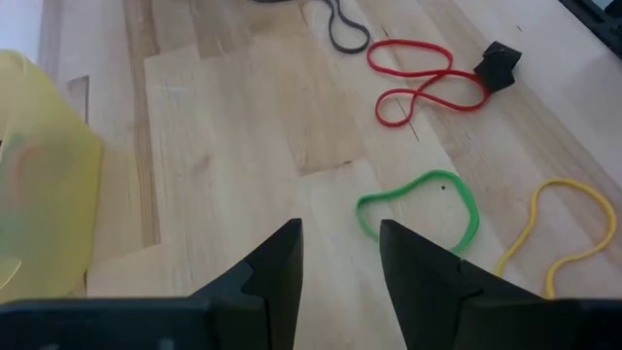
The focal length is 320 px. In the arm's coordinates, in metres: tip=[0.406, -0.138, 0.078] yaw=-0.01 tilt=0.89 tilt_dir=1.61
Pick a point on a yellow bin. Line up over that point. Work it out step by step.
Yellow bin: at (51, 151)
Where the gripper would land: (341, 277)
Gap right in the image ≈ -0.149 m
Gap up in the image ≈ 0.056 m
Image right, in the arm's axes = (cos(yaw), sin(yaw)) = (cos(-0.01), sin(-0.01)) = (1.000, -0.010)
Image up, in the arm's axes = (-sin(yaw), cos(yaw)) = (0.010, 1.000)
Move = gap right × image right + gap up × image up = -0.149 × (1.000, -0.010) + 0.056 × (0.010, 1.000) = (-0.148, 0.057) m
Target = tip + move = (0.406, -0.138) + (-0.148, 0.057) = (0.258, -0.081) m
Length of the move = √((-0.148)² + 0.057²) = 0.159 m
Already lined up (within 0.02 m)? 0.159 ≥ 0.02, so no
